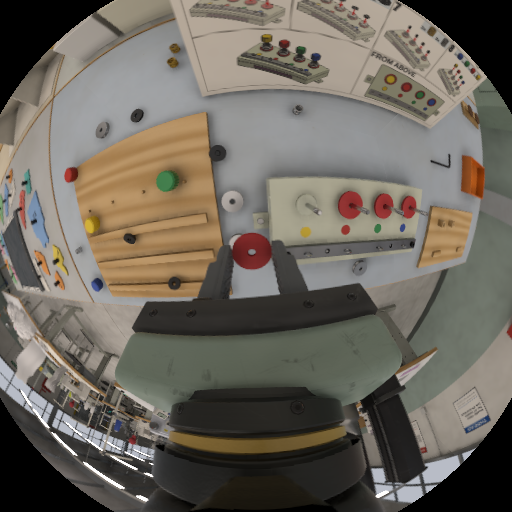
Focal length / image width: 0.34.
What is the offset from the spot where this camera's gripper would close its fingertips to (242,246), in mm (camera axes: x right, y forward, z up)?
(-8, -6, 5)

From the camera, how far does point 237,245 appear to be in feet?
0.516

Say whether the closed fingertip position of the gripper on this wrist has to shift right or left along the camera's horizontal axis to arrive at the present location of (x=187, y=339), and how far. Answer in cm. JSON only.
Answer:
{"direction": "left", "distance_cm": 2.2}

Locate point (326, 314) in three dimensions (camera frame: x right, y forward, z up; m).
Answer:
(0.028, 0.063, -0.023)

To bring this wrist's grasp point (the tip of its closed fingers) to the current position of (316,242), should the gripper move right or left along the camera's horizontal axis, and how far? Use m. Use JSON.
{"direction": "right", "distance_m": 0.086}

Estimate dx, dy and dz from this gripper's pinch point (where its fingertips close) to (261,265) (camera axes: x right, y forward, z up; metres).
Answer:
(0.009, 0.004, -0.013)

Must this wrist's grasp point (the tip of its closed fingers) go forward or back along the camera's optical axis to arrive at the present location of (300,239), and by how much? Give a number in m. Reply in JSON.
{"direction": "forward", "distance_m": 0.063}

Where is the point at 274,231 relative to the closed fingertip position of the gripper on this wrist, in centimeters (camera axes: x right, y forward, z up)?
(2.7, 5.8, 2.7)

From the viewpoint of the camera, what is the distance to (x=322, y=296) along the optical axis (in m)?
0.072

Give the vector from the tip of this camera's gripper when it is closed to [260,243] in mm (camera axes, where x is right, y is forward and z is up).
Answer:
(8, -7, 7)

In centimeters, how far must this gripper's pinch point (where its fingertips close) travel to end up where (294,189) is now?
9.7

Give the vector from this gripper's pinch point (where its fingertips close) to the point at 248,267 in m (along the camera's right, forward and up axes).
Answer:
(-0.004, 0.005, -0.015)

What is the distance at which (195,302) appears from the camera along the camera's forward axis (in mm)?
77

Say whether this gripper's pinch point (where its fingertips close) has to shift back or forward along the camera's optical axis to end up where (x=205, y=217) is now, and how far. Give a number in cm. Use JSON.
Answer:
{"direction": "forward", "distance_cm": 6.6}

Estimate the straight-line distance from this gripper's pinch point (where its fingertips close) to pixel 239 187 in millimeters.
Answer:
113

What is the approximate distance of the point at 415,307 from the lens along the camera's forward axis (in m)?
1.533

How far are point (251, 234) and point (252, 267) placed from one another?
34mm

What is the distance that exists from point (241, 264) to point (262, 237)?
0.034m

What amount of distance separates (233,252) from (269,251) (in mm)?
33

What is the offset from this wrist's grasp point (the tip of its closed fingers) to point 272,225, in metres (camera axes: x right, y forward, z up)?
(0.024, 0.054, 0.034)
